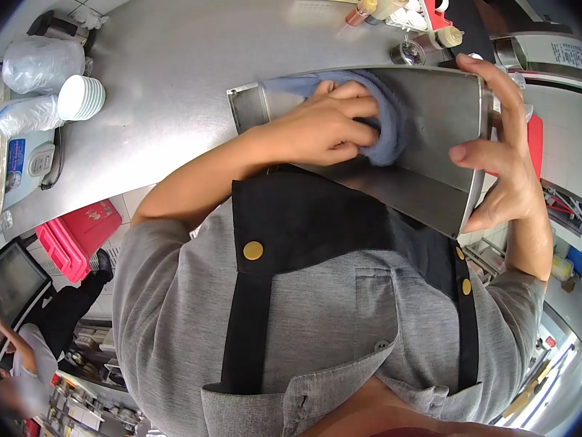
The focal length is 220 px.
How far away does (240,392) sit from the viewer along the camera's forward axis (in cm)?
10.9

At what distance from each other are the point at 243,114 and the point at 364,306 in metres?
0.436

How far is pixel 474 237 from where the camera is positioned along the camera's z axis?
193.8 centimetres

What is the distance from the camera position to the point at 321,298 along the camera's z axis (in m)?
0.149

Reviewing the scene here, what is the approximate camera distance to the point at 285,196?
0.646 ft

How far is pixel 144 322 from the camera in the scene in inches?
5.36

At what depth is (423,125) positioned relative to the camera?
202 millimetres

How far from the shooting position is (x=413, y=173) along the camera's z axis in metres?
0.272

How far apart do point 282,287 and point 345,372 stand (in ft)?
0.245

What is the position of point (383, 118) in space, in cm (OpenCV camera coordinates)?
(9.4, -10.1, 19.7)

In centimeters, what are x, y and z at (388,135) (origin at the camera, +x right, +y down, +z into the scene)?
(10.0, -8.5, 20.3)

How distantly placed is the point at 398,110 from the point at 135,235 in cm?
33.5

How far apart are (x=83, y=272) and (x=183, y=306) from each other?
1.230 metres

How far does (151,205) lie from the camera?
24.9 centimetres

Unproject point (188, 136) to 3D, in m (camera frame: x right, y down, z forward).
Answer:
(-0.240, -0.194, 0.463)

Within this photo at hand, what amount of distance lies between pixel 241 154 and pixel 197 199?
0.074 meters

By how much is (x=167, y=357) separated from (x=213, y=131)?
47.1 centimetres

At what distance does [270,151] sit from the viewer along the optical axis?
0.246 metres
